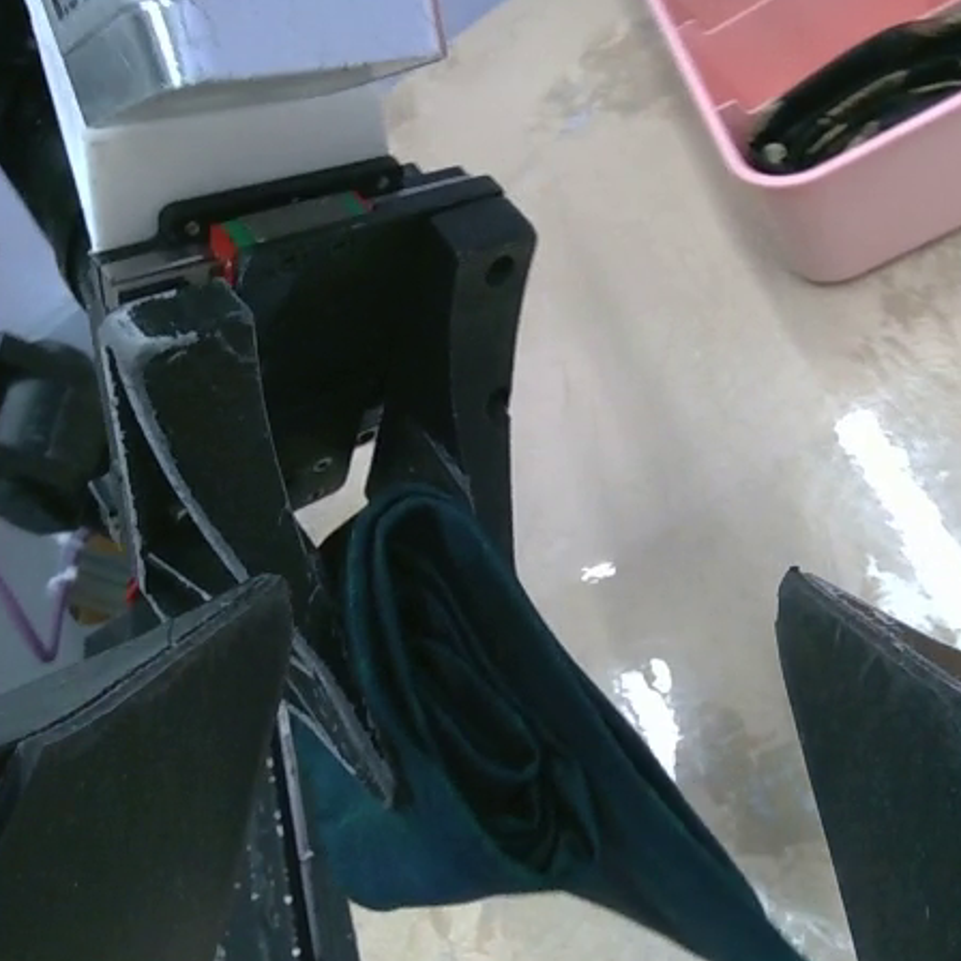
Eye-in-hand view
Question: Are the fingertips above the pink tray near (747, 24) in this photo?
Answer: no

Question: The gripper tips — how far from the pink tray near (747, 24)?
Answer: around 40.0cm

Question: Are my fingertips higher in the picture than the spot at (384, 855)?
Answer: yes

